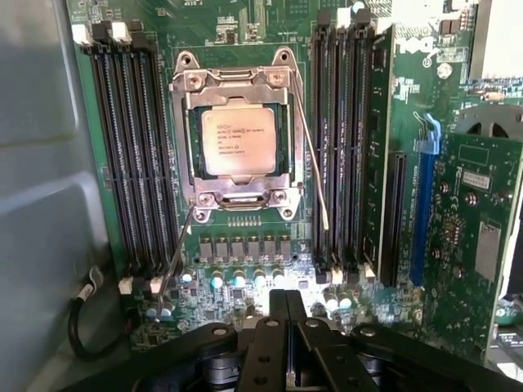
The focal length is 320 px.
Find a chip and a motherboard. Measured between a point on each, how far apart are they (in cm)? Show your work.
Chip: pixel (239, 140), depth ≈ 19.0 cm
Motherboard: pixel (245, 33), depth ≈ 18.1 cm
Gap in the image plane ≈ 6.0 cm
Depth gap = 19.0 - 18.1 = 0.9 cm
Straight-line distance = sqrt(gap in the image plane^2 + depth gap^2) = sqrt(6.0^2 + 0.9^2) = 6.1 cm
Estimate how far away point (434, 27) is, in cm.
18.0
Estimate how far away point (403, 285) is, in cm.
22.7
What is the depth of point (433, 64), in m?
0.186
